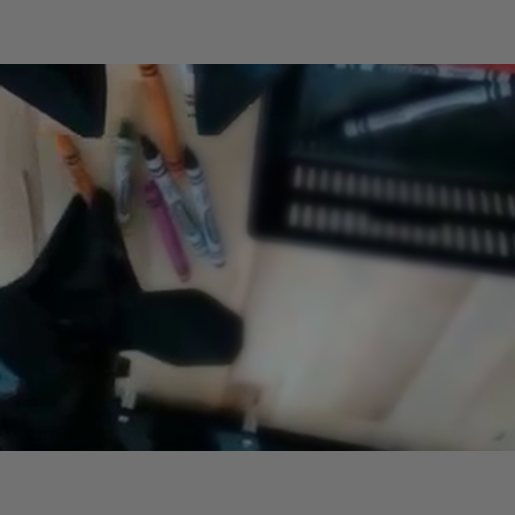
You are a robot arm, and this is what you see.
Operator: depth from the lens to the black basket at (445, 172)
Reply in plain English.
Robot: From where the picture was taken, the black basket at (445, 172) is about 33.1 cm away.
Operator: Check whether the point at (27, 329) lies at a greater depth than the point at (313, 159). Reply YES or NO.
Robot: NO
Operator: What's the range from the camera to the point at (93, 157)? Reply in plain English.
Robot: Relative to the camera, the point at (93, 157) sits at a depth of 35.2 cm.
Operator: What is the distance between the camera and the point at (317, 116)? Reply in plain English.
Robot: The distance between the lens and the point at (317, 116) is 31.3 cm.
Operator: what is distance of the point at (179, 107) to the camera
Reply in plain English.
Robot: The range from the camera to the point at (179, 107) is 31.8 cm.
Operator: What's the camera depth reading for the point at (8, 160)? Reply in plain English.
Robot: Along the camera's viewing axis, the point at (8, 160) is 36.0 cm out.
